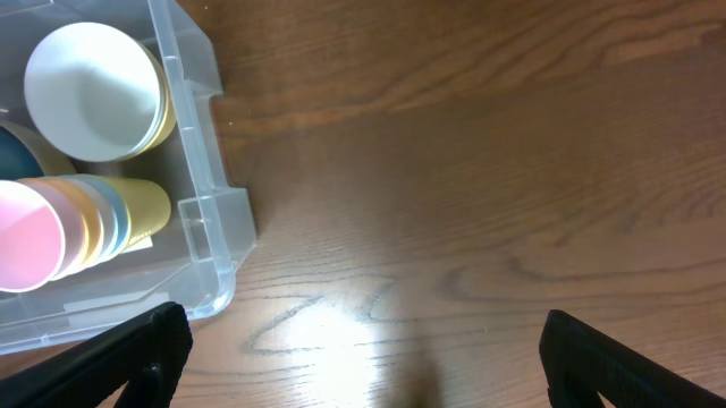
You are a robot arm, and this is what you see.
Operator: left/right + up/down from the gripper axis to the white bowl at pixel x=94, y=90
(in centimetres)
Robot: 25.0 centimetres to the left, then 2.5 centimetres up.
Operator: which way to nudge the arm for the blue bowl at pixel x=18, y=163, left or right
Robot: Left.
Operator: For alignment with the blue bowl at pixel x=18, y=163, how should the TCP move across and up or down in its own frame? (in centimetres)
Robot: 29.2 centimetres to the left, then 2.8 centimetres down.
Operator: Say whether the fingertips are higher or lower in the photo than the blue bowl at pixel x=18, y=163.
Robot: Lower.
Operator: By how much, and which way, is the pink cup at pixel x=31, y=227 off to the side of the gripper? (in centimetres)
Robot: 21.9 centimetres to the left.
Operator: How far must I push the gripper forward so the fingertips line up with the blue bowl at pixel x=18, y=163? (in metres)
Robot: Around 0.222 metres.
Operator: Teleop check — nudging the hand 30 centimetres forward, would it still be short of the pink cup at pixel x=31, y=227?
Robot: No.
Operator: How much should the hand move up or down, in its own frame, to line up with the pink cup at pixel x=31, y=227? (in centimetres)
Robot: 4.4 centimetres down.
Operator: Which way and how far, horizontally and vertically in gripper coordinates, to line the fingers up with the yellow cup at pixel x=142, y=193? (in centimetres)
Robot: 20.6 centimetres to the left, then 6.4 centimetres down.
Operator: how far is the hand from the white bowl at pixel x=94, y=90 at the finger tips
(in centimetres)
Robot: Around 37.7 centimetres.
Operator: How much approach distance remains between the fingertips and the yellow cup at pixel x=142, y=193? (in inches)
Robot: Around 9.6 inches.
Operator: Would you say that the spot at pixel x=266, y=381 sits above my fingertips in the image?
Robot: No.
